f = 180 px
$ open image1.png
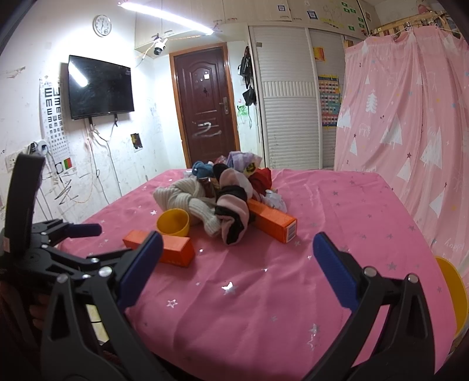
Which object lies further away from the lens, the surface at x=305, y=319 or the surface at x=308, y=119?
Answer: the surface at x=308, y=119
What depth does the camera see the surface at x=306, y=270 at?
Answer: approximately 14.9 cm
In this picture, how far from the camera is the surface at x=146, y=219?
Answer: approximately 27.1 cm
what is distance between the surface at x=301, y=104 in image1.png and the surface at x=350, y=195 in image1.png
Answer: approximately 201.5 cm
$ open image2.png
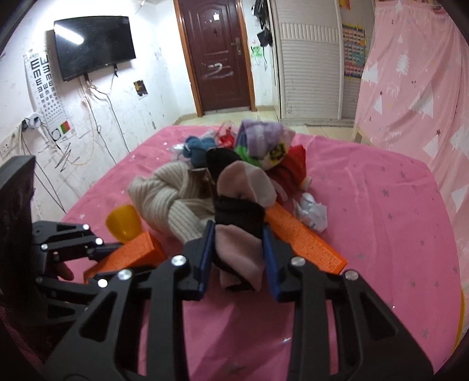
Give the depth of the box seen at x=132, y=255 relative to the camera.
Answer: approximately 11.9 cm
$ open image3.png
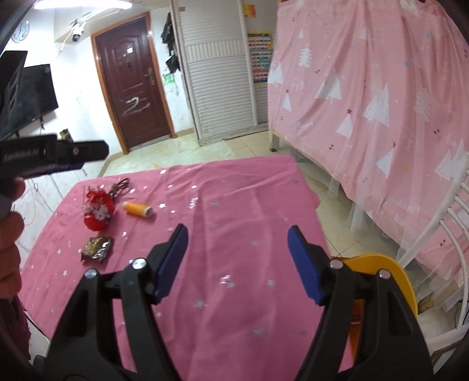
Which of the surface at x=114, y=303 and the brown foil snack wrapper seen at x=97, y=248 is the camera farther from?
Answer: the brown foil snack wrapper seen at x=97, y=248
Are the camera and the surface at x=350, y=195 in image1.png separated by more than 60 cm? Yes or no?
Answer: no
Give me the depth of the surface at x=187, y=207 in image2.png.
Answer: approximately 14.4 cm
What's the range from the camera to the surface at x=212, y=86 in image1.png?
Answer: approximately 246.2 cm
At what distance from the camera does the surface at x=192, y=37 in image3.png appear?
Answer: approximately 140.0 cm
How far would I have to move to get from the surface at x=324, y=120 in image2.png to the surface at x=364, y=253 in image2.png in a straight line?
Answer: approximately 219.4 cm
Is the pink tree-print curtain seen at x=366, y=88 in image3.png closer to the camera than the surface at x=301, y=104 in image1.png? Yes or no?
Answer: yes
